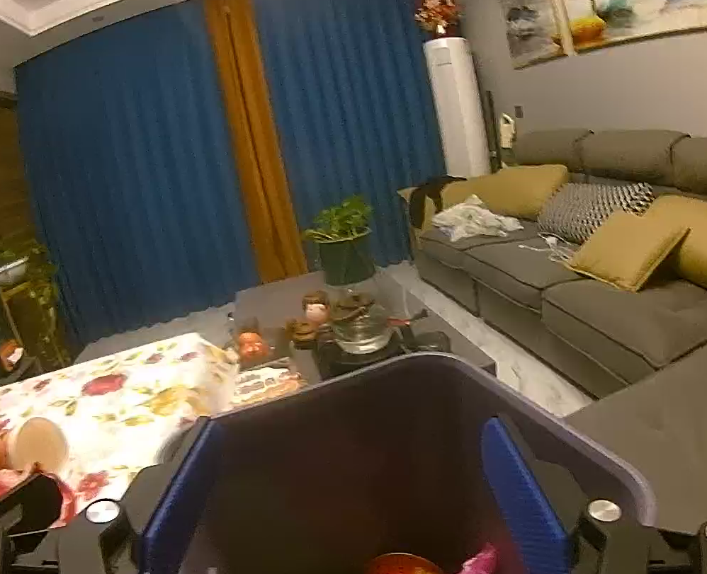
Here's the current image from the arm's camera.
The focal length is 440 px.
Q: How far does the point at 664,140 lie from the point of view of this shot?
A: 151.6 centimetres
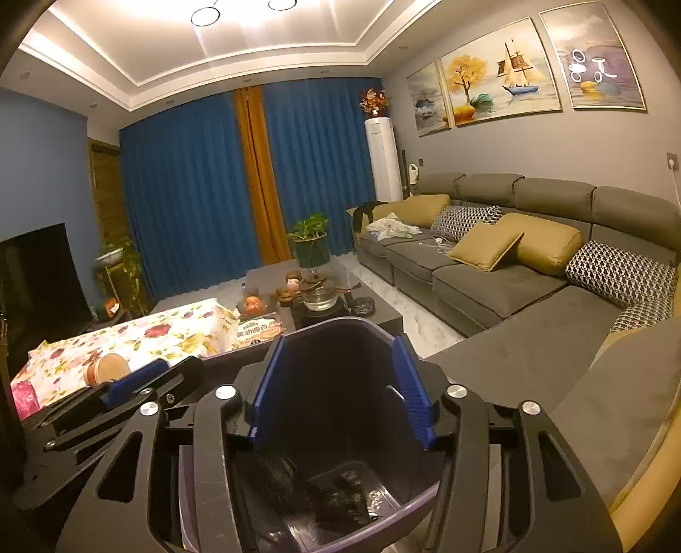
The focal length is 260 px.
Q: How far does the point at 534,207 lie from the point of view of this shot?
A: 134.5 centimetres
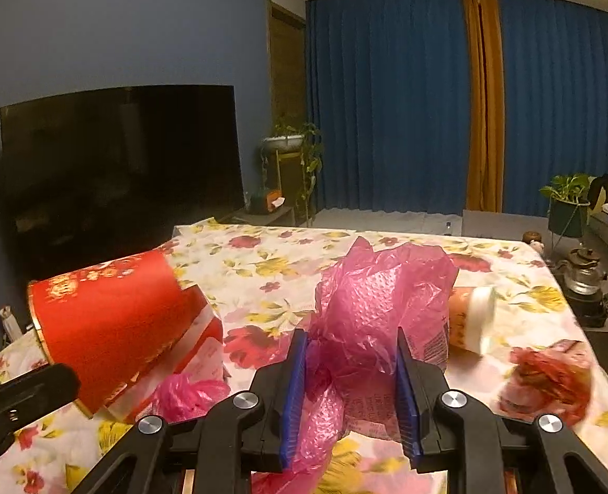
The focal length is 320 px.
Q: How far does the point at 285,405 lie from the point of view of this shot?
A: 7.7 centimetres
